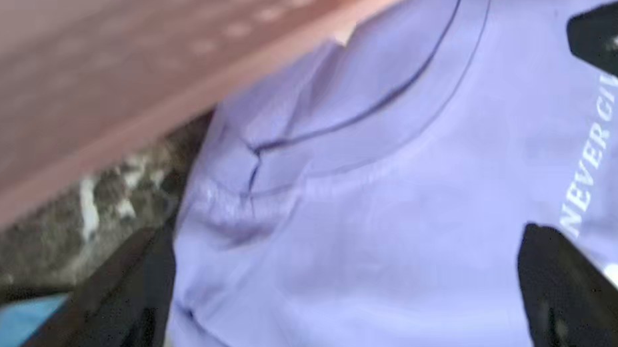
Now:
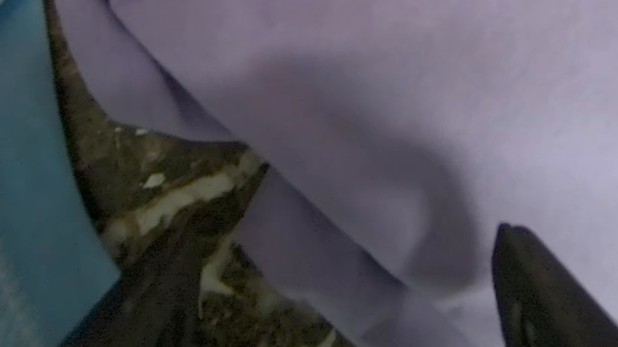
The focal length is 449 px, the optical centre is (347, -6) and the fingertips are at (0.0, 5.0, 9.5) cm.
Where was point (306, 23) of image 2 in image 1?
[304, 290]
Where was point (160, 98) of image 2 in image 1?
out of view
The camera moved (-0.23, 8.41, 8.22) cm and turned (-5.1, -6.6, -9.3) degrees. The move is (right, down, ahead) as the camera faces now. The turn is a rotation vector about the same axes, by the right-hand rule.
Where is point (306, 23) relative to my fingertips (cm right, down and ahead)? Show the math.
Match in image 1: (304, 290)
Lens distortion: small, but non-square pixels can throw off triangulation
Depth: about 10.7 cm
Right of the camera = (x - centre x) * depth / focal length = (306 - 347) * 10.7 / 449 = -1.0 cm
Down from the camera = (y - centre y) * depth / focal length = (23 - (-6)) * 10.7 / 449 = 0.7 cm
From the fingertips = (right, down, depth) - fingertips = (-1.0, 0.7, 10.7) - (0.0, 5.0, 9.5) = (-1.0, -4.3, 1.2) cm
Between the fingers? no
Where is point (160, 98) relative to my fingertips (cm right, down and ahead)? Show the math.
Match in image 1: out of view, so can't triangulate
Depth: about 10.2 cm
Right of the camera: about -4.2 cm
Down from the camera: about 2.2 cm
From the fingertips = (right, down, depth) - fingertips = (-4.2, 2.2, 10.2) - (0.0, 5.0, 9.5) = (-4.2, -2.8, 0.7) cm
Between the fingers? no
